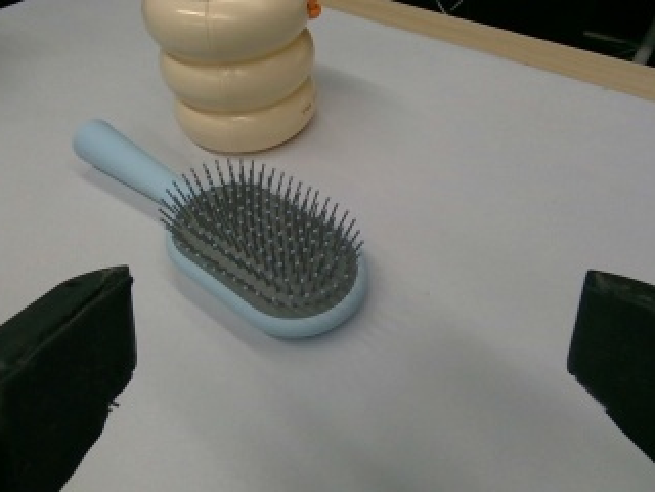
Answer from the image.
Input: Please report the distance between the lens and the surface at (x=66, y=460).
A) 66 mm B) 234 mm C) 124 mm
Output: A
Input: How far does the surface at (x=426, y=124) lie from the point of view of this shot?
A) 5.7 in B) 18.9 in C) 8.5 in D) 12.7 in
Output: D
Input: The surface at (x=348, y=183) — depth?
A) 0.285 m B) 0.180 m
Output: A
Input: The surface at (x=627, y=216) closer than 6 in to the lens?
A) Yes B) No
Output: B
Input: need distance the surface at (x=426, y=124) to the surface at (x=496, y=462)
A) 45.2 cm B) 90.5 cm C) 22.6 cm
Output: C
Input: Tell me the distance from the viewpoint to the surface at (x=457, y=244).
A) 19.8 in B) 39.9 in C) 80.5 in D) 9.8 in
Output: D
